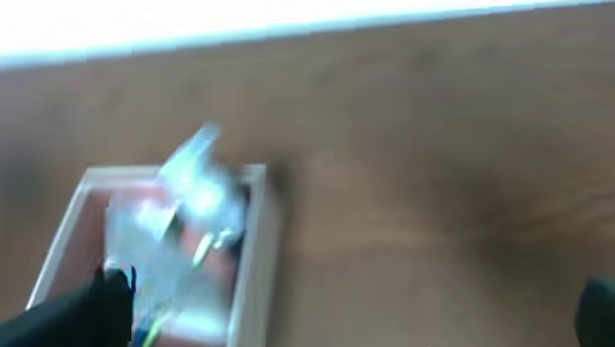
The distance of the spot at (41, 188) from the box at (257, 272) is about 13.8 inches.
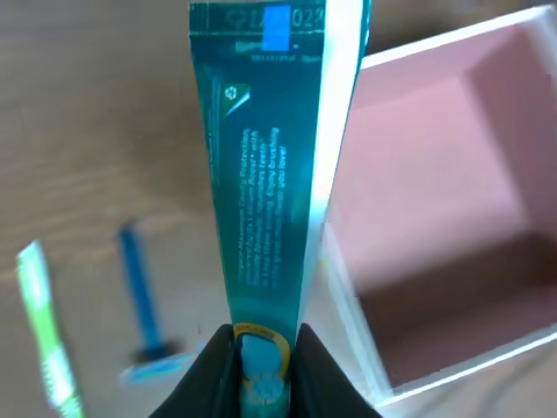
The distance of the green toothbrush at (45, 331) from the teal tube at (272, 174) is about 11.6 inches.
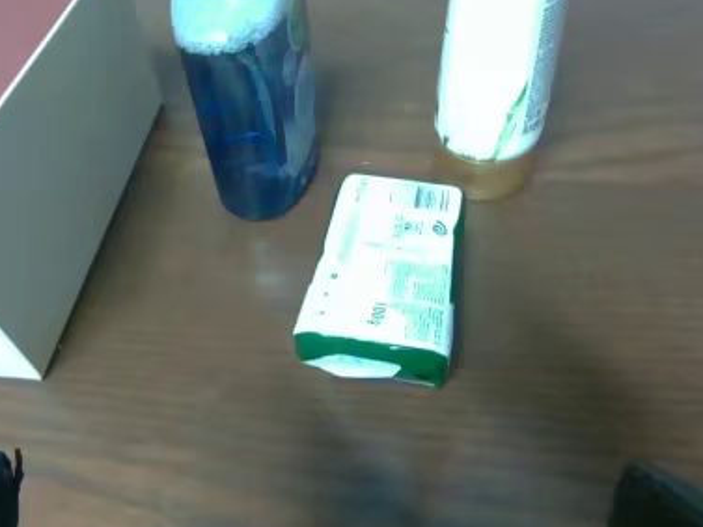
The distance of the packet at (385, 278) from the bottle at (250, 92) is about 3.5 inches.
